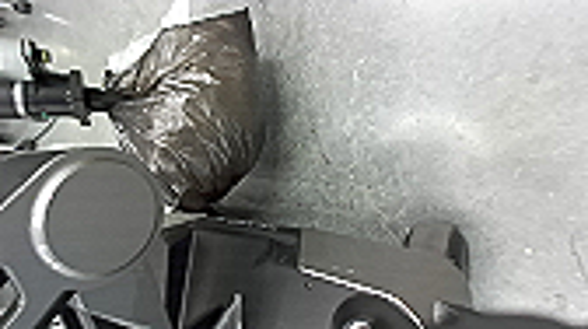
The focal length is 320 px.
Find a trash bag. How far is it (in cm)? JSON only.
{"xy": [187, 117], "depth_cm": 49.4}
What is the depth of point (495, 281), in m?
0.491
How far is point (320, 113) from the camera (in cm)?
64.7
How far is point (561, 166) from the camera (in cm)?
43.9
